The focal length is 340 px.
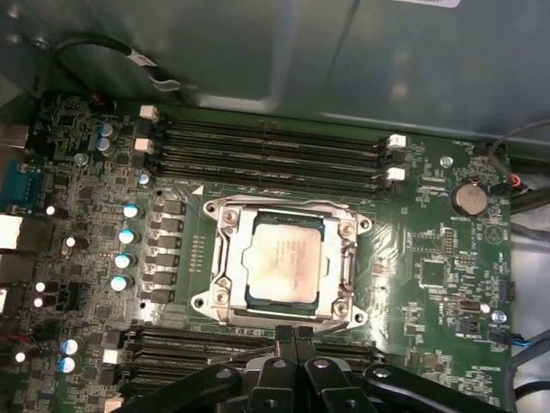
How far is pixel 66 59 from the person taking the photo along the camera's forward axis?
0.171 m

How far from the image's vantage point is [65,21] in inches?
5.91

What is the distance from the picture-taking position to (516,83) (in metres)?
0.161

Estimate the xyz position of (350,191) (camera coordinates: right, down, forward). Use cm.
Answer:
(4.8, -1.2, 21.1)

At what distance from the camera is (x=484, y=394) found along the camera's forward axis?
200 mm

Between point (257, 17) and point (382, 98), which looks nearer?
point (257, 17)

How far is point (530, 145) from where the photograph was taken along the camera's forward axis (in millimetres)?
223

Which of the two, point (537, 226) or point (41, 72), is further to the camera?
point (537, 226)

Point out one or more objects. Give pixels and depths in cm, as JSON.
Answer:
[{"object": "cpu cover", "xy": [225, 258], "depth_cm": 19.8}, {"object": "coin battery", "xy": [470, 198], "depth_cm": 21.2}]

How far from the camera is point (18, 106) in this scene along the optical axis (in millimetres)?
192

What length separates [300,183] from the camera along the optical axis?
210mm

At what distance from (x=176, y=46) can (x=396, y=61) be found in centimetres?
10.4

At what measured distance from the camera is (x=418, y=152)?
0.723ft

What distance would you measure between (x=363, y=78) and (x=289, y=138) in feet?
0.193

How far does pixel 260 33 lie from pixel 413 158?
5.02 inches

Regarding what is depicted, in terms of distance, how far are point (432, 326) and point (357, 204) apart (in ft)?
0.283

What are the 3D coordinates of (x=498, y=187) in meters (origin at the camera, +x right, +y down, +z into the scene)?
(0.141, -0.015, 0.212)

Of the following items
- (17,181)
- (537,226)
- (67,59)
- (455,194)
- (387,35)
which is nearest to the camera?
(387,35)
